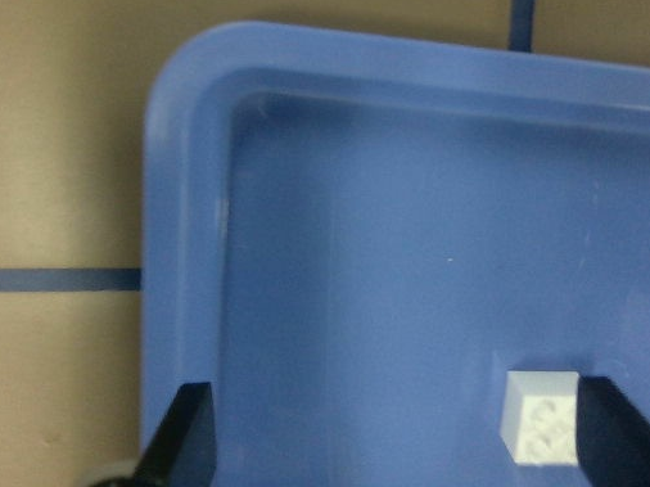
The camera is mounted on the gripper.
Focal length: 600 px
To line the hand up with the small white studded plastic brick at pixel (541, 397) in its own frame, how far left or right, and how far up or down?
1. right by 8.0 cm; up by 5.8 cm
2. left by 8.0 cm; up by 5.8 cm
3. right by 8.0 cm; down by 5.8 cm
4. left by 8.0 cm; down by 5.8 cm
3. right by 8.0 cm; down by 5.8 cm
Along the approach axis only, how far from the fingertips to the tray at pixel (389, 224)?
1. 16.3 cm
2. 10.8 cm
2. 10.8 cm
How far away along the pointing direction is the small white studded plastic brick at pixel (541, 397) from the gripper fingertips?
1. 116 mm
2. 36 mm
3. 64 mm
1. 116 mm
